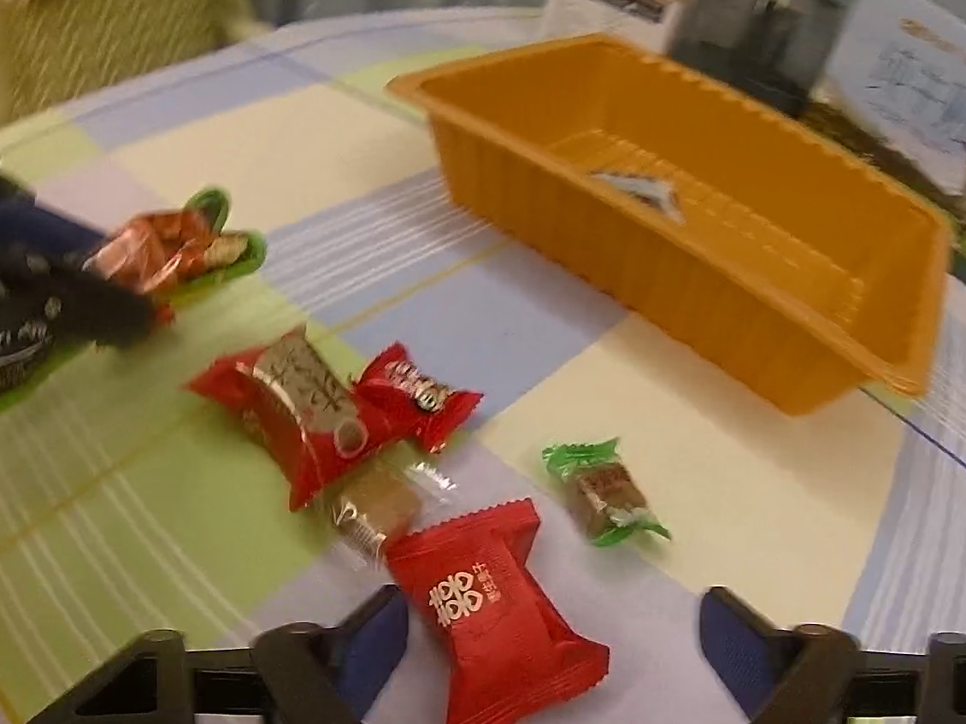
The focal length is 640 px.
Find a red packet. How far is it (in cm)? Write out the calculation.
Location: (391, 384)
Endpoints: (374, 358), (457, 426)
Span in pixels = √((457 − 374)² + (426 − 358)²) = 107 px
True span ≈ 3.6 cm
Distance = focal length × true span ÷ span in pixels = 640 × 3.6 ÷ 107 = 21.5 cm
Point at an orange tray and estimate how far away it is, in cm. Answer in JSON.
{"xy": [799, 272], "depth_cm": 35.1}
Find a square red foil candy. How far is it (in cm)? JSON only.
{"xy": [519, 658], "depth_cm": 15.0}
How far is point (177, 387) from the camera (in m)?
0.197
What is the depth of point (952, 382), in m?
0.340
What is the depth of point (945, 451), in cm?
29.1
